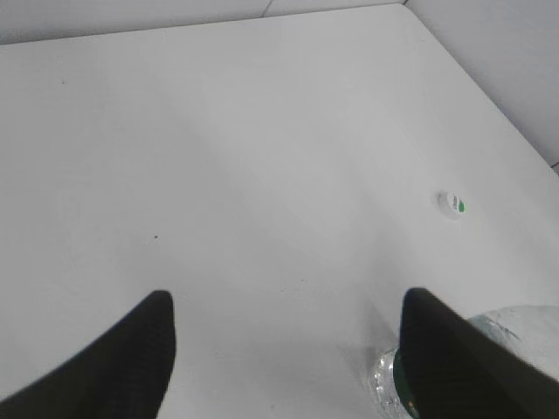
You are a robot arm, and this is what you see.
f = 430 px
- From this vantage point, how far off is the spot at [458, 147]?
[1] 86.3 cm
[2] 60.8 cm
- [2] 60.8 cm
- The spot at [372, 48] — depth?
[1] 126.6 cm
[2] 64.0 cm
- [2] 64.0 cm
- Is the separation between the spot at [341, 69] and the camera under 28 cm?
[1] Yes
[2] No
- [2] No
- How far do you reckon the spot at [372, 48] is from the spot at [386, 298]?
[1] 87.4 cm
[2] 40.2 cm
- [2] 40.2 cm
